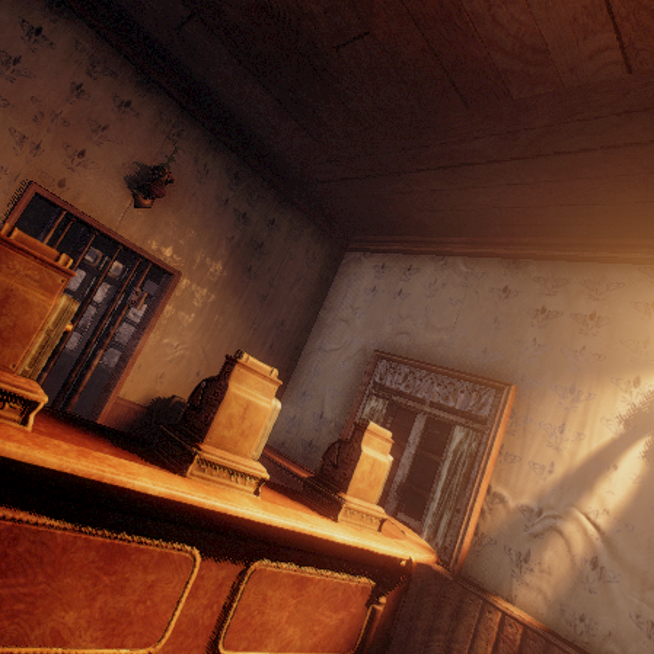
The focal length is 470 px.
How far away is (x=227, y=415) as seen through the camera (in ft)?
7.41

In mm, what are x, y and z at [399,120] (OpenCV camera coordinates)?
(601, -1740, 3806)

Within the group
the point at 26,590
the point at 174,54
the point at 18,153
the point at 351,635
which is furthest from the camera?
the point at 174,54

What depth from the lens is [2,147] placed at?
348cm

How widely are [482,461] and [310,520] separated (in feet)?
7.30

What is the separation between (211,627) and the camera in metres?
2.18

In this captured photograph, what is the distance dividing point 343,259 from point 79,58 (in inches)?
156

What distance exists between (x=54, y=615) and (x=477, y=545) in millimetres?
3334

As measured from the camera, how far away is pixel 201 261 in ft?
16.3

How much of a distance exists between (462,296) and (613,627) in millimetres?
2825

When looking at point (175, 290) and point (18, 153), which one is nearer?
point (18, 153)

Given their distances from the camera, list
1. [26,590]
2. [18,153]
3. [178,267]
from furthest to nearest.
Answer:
[178,267] → [18,153] → [26,590]

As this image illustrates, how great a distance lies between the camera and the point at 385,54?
319cm

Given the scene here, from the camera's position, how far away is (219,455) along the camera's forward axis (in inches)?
87.3

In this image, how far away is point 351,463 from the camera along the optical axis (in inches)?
120

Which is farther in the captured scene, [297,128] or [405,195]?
[405,195]

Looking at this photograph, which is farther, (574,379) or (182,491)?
(574,379)

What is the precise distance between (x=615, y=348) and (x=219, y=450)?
3384 mm

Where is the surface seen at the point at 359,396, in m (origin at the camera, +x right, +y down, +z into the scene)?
(0.32, 0.74, 5.29)

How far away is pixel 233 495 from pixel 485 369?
3134 millimetres

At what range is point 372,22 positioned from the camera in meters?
2.96

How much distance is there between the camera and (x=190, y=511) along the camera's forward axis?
203 cm

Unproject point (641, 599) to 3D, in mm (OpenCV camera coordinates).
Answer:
(1978, 1704, 3429)
